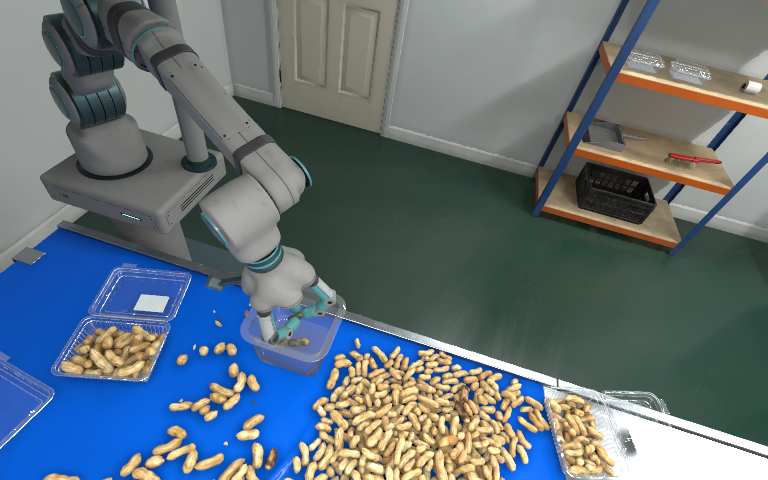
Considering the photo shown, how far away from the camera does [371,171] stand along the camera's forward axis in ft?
8.760

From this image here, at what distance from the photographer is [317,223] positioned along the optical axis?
7.431ft

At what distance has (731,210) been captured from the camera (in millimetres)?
2665

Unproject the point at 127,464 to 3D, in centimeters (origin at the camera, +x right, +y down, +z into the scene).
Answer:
(-42.6, 37.3, 66.5)

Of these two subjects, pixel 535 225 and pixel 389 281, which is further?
pixel 535 225

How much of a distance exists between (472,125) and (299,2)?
4.472ft

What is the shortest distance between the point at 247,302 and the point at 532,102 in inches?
90.00

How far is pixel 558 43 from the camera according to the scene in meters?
2.283

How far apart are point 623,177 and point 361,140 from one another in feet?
5.846

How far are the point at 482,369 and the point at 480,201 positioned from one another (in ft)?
6.056

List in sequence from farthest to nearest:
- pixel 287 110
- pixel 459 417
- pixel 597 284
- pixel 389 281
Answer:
pixel 287 110
pixel 597 284
pixel 389 281
pixel 459 417

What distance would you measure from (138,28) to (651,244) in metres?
2.874

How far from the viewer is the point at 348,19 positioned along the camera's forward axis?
2513 millimetres

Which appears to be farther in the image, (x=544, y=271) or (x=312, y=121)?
(x=312, y=121)

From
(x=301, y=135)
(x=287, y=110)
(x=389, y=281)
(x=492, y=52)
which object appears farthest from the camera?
(x=287, y=110)

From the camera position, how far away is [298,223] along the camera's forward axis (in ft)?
7.362

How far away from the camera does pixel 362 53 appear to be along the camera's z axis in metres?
2.630

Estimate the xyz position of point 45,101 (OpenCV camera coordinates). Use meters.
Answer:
(-1.463, -0.599, 1.730)

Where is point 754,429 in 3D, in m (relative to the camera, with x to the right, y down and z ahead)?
(1.632, 0.835, 1.764)

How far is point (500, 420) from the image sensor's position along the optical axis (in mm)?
808

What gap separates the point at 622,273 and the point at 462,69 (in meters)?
1.563

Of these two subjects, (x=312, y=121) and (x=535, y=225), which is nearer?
(x=535, y=225)

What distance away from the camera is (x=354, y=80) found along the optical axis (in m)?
2.771
